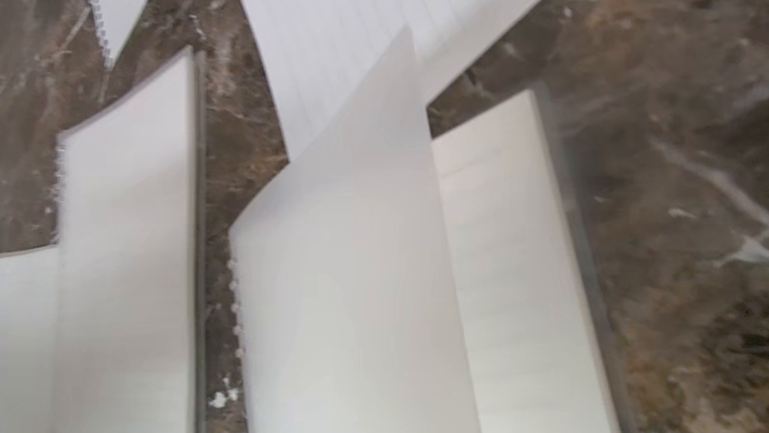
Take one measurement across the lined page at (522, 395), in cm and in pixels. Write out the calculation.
Physical size ≈ 4.0 cm
Edge pixels: (477, 407), (605, 376)
Apparent size = √((605 - 477)² + (407 - 376)²) = 132 px
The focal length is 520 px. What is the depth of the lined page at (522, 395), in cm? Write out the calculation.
Depth = focal length · physical size / apparent size = 520 · 4.0 / 132 = 15.8 cm
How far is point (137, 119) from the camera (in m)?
0.336
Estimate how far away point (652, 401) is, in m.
0.134
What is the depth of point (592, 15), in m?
0.153
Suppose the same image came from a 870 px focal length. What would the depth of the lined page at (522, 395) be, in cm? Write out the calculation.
Depth = focal length · physical size / apparent size = 870 · 4.0 / 132 = 26.4 cm
